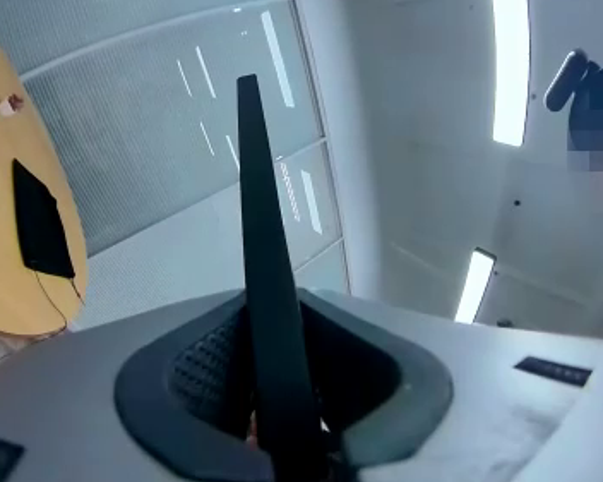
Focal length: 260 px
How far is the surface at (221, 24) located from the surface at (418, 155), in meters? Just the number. 2.384
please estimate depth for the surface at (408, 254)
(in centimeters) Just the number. 355.3
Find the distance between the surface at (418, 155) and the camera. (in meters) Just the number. 2.654
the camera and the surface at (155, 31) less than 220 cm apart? yep
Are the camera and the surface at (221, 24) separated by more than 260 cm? nope
